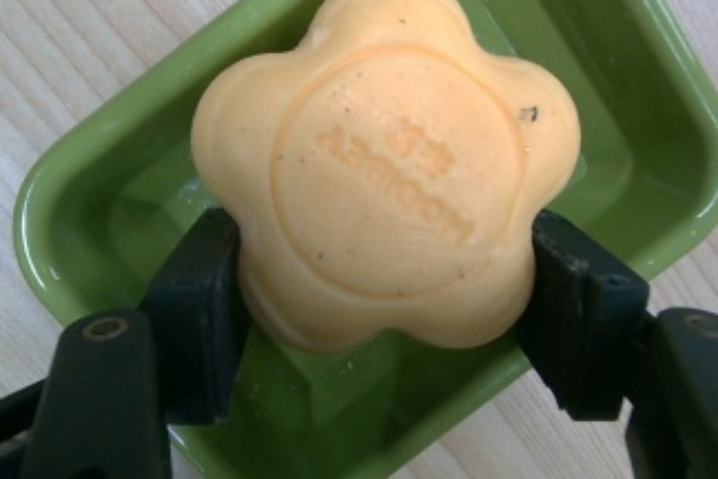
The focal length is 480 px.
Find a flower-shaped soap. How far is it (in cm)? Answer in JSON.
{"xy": [386, 140], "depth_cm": 6.6}
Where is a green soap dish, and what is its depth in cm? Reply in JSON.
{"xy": [639, 187], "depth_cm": 10.3}
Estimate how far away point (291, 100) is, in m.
0.067
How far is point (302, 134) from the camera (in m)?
0.067
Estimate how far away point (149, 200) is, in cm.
11.1
